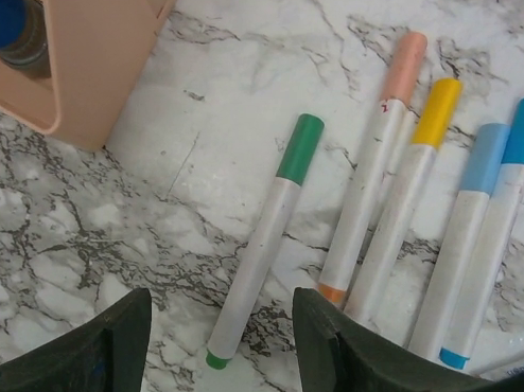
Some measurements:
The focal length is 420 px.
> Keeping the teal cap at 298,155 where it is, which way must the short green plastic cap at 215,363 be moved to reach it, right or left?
right
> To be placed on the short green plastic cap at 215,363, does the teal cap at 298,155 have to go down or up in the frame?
down
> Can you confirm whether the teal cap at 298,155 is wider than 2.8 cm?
no
